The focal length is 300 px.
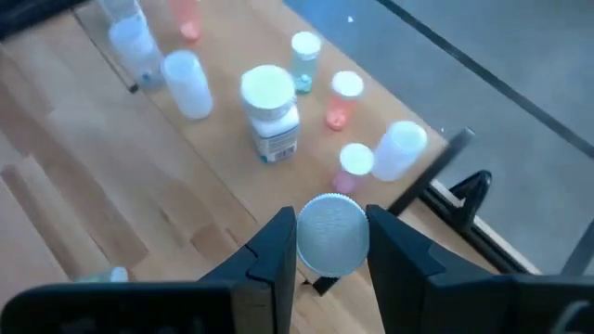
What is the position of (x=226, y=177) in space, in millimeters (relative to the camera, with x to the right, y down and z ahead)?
(-70, 9, 275)

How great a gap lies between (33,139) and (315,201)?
509mm

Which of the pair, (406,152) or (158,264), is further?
(158,264)

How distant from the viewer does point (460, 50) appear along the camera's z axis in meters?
1.683

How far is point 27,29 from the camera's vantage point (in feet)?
1.629

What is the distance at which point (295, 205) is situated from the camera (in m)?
0.270

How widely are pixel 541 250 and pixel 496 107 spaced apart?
72.6cm

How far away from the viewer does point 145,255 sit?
379mm

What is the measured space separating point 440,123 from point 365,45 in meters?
0.583

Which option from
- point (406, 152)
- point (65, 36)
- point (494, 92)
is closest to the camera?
point (406, 152)

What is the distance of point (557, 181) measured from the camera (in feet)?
4.674

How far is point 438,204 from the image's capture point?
1.396 ft

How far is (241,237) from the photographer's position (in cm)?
39.8

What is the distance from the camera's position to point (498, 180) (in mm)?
1398

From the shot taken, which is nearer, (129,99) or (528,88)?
(129,99)

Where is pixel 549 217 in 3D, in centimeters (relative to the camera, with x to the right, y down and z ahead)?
(111.9, 22.6, 134.9)

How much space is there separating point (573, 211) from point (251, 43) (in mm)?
1698

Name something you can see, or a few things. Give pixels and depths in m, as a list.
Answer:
- shelf bottles (269, 110): 0.213 m
- white-capped vial (331, 235): 0.099 m
